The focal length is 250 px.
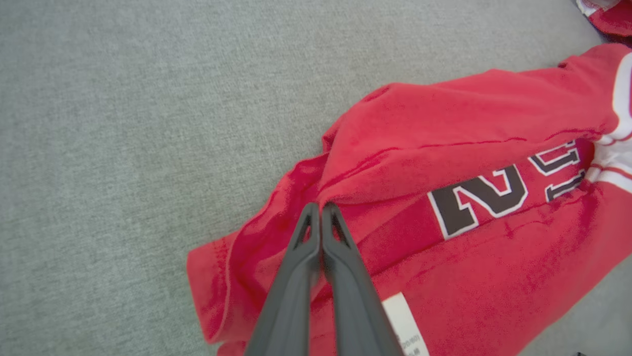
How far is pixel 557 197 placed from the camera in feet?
0.56

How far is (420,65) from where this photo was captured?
0.617 feet

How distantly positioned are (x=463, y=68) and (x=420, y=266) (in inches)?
6.42

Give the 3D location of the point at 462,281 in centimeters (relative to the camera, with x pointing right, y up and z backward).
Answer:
(7.6, -5.4, -13.1)

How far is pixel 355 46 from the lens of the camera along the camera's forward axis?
0.588 feet

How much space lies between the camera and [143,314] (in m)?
0.11

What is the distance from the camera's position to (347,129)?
12.3 cm

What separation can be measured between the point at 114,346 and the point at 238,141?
0.350 ft

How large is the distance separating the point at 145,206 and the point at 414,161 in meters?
0.13

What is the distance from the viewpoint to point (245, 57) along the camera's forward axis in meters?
0.16

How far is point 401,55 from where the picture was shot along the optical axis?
0.19m

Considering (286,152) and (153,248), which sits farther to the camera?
(286,152)

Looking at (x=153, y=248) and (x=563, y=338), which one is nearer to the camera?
(x=153, y=248)

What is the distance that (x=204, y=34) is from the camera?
157 mm

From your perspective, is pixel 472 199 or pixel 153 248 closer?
pixel 153 248

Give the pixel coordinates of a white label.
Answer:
(405, 322)

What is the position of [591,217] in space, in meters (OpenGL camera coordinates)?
(0.186, -0.026, -0.162)

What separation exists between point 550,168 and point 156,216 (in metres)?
0.26
